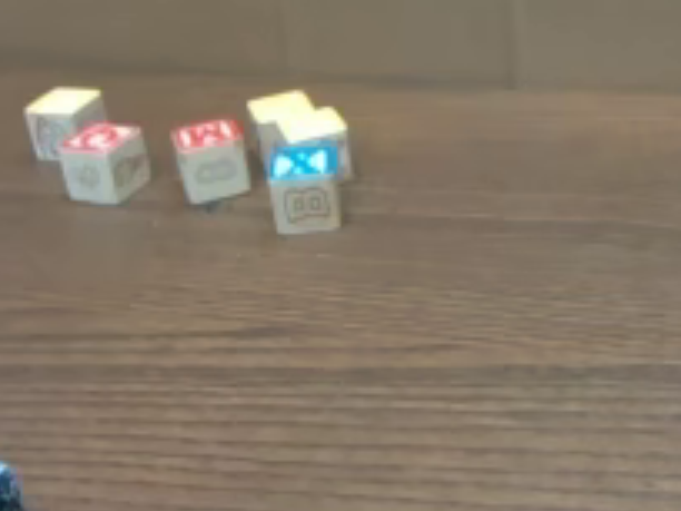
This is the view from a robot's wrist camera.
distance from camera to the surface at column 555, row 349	42.2 centimeters
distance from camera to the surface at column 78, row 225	56.4 centimeters
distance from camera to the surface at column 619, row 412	38.4 centimeters
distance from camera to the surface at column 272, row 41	70.0 centimeters
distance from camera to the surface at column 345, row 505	37.0 centimeters
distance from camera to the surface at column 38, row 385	45.5 centimeters
